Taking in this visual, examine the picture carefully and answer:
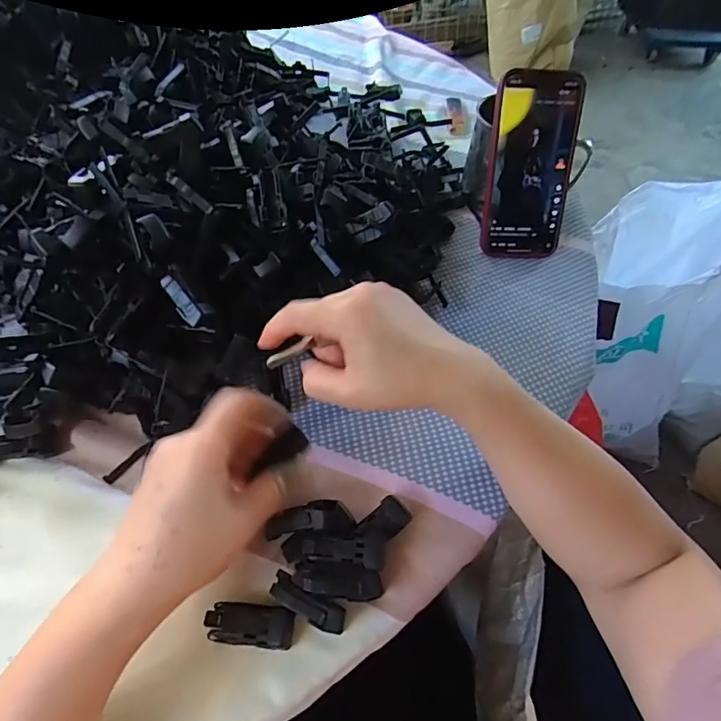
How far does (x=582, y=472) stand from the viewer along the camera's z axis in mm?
306

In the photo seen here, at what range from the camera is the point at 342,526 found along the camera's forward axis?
0.956ft

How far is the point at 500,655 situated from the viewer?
1.549 feet

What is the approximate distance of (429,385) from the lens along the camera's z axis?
0.908 ft

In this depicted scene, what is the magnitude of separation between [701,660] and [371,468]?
20.8cm

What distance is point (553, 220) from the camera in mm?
470

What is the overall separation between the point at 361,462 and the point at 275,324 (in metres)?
0.114

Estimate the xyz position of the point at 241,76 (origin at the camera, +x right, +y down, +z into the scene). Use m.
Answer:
(-0.136, -0.323, 0.547)

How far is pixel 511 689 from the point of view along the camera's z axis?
1.409 feet

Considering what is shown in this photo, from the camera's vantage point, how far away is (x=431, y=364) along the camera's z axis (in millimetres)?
273

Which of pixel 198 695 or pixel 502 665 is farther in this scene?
pixel 502 665

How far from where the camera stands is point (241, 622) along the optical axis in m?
0.267

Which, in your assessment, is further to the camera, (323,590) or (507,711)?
(507,711)

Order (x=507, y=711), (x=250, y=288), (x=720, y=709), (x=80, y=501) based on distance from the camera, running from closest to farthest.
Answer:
(x=720, y=709)
(x=80, y=501)
(x=250, y=288)
(x=507, y=711)

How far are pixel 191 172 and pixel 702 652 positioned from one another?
18.37 inches

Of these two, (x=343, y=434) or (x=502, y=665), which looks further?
(x=502, y=665)

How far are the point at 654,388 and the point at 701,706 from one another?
2.951 feet

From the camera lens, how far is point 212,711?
25.2 centimetres

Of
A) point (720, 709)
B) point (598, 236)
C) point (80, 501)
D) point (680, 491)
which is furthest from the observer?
point (680, 491)

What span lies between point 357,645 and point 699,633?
7.53 inches

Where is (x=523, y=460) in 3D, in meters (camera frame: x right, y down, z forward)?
(0.104, 0.064, 0.308)

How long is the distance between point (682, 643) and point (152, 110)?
1.652ft

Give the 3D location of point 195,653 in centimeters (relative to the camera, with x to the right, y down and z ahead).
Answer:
(-8.9, 15.9, 26.1)
